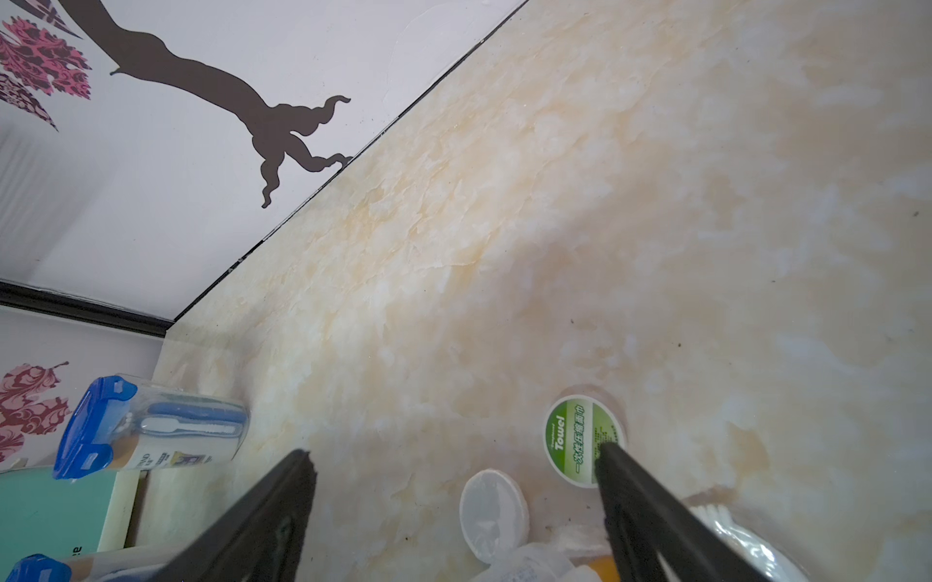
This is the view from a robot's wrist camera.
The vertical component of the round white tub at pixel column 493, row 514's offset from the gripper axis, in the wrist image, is 12.9cm down.
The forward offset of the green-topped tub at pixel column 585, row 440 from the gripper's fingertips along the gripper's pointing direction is 7.4cm.
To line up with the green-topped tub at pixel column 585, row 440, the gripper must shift right.
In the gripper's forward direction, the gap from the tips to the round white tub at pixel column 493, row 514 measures 6.1cm.
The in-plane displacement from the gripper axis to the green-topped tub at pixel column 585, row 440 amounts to 7.8cm right and 8.1cm down.
